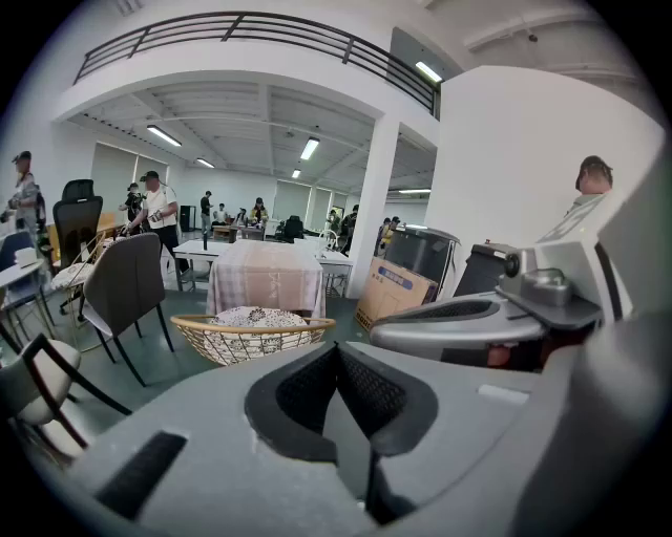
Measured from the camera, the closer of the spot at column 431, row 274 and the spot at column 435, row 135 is the spot at column 431, row 274.
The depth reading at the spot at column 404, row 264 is 1.41 m.
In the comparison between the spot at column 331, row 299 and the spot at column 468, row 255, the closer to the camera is the spot at column 468, row 255.
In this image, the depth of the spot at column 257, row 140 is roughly 2.83 m.
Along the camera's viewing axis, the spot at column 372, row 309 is 1.48 m out.
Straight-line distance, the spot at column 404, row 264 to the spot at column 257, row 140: 4.00 m.
